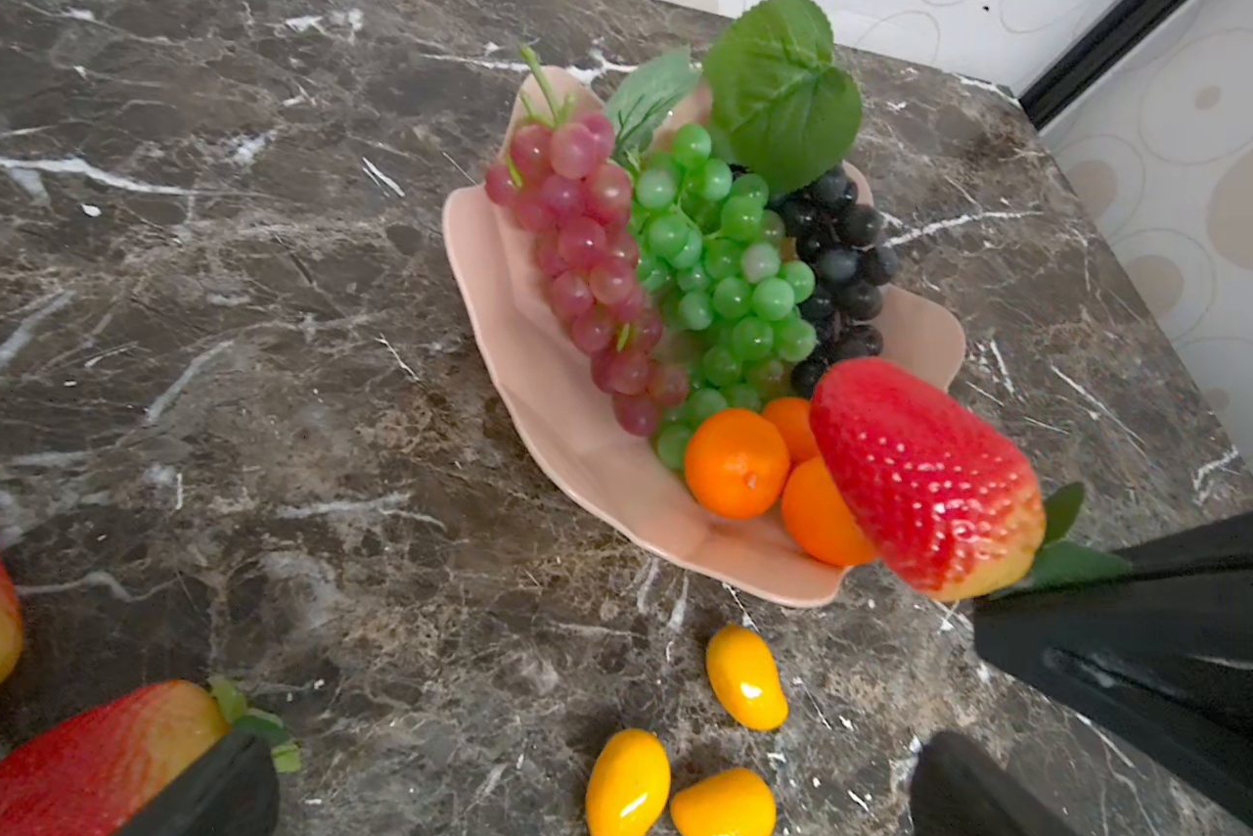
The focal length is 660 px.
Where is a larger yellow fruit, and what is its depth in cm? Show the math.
Pixel: (629, 787)
Endpoints: (589, 782), (662, 809)
Apparent size = sqrt((662 - 589)**2 + (809 - 782)**2) = 78 px
Real size ~ 2.7 cm
Depth = focal length * real size / apparent size = 660 * 2.7 / 78 = 22.8 cm
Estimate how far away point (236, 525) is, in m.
0.234
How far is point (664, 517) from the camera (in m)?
0.256
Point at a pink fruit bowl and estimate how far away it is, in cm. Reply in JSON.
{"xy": [629, 469], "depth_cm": 27.7}
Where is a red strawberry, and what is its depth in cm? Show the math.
Pixel: (935, 482)
Endpoints: (872, 541), (973, 414)
Apparent size = sqrt((973 - 872)**2 + (541 - 414)**2) = 162 px
Real size ~ 3.6 cm
Depth = focal length * real size / apparent size = 660 * 3.6 / 162 = 14.7 cm
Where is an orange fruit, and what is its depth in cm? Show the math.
Pixel: (739, 453)
Endpoints: (714, 512), (759, 415)
Apparent size = sqrt((759 - 714)**2 + (512 - 415)**2) = 107 px
Real size ~ 4.1 cm
Depth = focal length * real size / apparent size = 660 * 4.1 / 107 = 25.3 cm
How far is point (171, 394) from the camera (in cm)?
24.5
